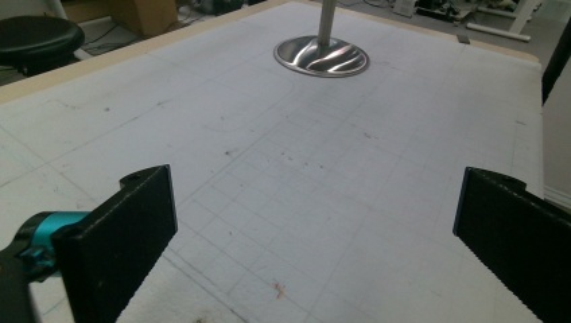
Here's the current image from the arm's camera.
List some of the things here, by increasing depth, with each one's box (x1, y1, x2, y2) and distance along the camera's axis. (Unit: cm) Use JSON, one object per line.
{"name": "silver metal stand", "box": [273, 0, 369, 78], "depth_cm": 43.5}
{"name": "black round stool", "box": [0, 16, 85, 75], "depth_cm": 89.2}
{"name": "white metal desk leg", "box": [74, 48, 93, 61], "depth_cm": 158.2}
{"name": "white metal desk leg", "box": [466, 0, 539, 42], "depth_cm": 245.9}

